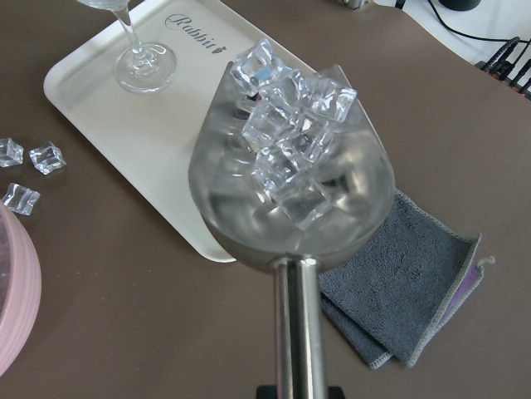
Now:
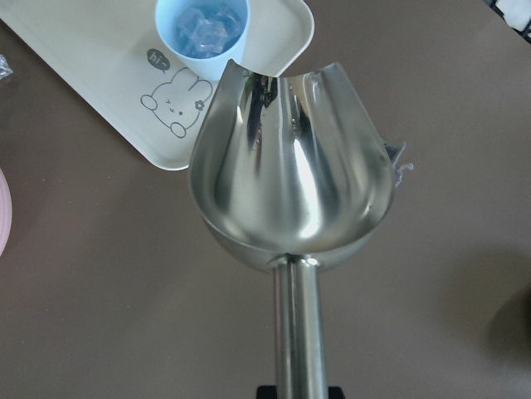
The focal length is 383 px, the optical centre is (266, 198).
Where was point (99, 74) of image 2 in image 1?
[153, 166]
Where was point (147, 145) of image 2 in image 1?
[195, 235]
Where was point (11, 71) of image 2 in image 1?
[64, 163]
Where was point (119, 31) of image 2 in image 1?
[177, 128]
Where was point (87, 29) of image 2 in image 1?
[146, 127]
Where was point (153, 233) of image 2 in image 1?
[194, 338]
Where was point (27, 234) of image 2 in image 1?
[49, 336]
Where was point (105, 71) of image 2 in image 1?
[159, 163]
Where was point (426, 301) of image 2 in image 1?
out of view
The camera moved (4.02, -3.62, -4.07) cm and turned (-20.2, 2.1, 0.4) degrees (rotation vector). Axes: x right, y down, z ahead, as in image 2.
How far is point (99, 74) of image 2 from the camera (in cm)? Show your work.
In image 1: (153, 166)
Lens distortion: small
Corrected for the turn = (153, 166) rotated by (20.2, -2.1, -0.4) degrees = (125, 19)
Shift in y = 19 - 74 = -55 px
Pixels from centre = 19 - 198 = -179 px
Depth = (focal length * move down - pixels from centre * move ahead) / shift = (383 * (-3.62) - (-179) * (-4.07)) / (-55) = (-1386.46 - 728.53) / (-55) = -2114.99 / (-55) = 38.5 cm
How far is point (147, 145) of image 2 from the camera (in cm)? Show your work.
In image 1: (195, 235)
Lens distortion: small
Corrected for the turn = (195, 235) rotated by (20.2, -2.1, -0.4) degrees = (178, 98)
Shift in y = 98 - 145 = -47 px
Pixels from centre = 98 - 198 = -100 px
Depth = (focal length * move down - pixels from centre * move ahead) / shift = (383 * (-3.62) - (-100) * (-4.07)) / (-47) = (-1386.46 - 407) / (-47) = -1793.46 / (-47) = 38.2 cm
